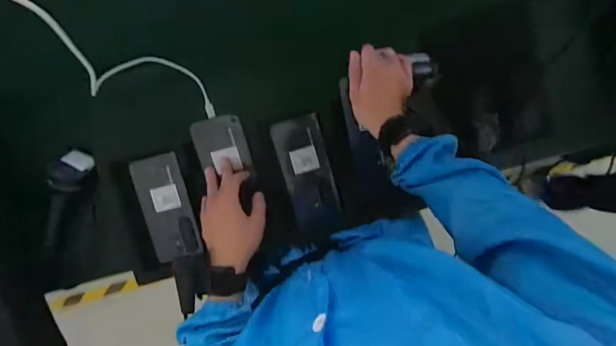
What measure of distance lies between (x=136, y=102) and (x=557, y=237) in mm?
556

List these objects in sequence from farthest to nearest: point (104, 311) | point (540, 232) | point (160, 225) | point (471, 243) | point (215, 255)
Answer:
point (104, 311)
point (160, 225)
point (215, 255)
point (471, 243)
point (540, 232)

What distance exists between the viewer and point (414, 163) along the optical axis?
514 millimetres

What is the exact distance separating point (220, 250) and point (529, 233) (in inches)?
13.67

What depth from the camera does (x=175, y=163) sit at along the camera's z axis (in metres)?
0.64

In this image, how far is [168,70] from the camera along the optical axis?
59.2 cm

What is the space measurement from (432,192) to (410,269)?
10.4 cm

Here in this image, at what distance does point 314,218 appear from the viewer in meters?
0.65

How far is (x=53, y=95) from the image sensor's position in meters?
0.73

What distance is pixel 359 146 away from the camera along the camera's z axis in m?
0.65

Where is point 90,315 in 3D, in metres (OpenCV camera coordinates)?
(-1.043, 0.682, 1.967)

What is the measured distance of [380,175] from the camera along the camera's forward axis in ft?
2.11

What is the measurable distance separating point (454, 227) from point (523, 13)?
48.4cm

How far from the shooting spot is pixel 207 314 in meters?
0.49

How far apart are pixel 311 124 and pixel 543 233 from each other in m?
0.37

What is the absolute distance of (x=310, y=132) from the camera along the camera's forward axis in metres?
0.65

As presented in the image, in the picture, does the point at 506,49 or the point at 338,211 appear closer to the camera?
the point at 338,211

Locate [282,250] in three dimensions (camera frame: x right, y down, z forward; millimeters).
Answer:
(-40, 122, 648)

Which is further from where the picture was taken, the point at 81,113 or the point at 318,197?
the point at 81,113

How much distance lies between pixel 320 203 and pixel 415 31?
1.332ft

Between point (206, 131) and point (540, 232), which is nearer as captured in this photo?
point (540, 232)

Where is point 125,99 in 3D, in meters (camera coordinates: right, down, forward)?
(-0.267, -0.108, 0.602)

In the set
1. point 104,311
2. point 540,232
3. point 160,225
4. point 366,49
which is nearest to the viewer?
point 540,232
